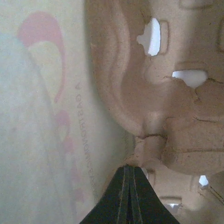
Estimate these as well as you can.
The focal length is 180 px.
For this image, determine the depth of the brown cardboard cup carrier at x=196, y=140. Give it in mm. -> 90 millimeters.
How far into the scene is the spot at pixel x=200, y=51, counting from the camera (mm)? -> 97 millimeters.
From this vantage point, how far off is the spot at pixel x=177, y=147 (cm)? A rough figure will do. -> 9 centimeters.
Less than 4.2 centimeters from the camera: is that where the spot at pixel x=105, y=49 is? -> No.
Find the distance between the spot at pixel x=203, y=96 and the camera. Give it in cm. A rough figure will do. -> 10 centimeters.
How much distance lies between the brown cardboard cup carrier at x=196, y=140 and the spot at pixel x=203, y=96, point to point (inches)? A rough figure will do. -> 1 inch.
